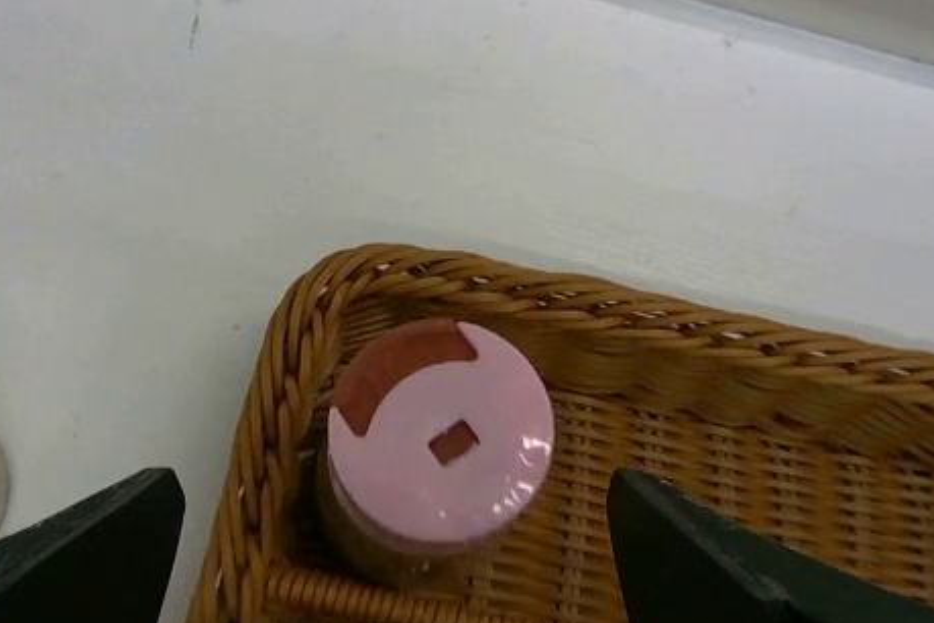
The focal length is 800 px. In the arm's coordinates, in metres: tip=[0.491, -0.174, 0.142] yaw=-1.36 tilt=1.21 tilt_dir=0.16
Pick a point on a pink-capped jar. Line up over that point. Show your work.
Pink-capped jar: at (438, 455)
Where the gripper would land: (386, 499)
Error right in the image ≈ 0.010 m
Error up in the image ≈ 0.009 m
Image right, in the arm's axes = (cos(yaw), sin(yaw)) = (cos(-1.36), sin(-1.36)) = (0.209, -0.978)
Image up, in the arm's axes = (-sin(yaw), cos(yaw)) = (0.978, 0.209)
Move = error right × image right + error up × image up = 0.010 × (0.209, -0.978) + 0.009 × (0.978, 0.209) = (0.011, -0.008) m
New position = tip + move = (0.491, -0.174) + (0.011, -0.008) = (0.502, -0.182) m
Length of the move = √(0.011² + (-0.008)²) = 0.014 m
Lined up already (within 0.02 m)? 0.014 < 0.02, so yes
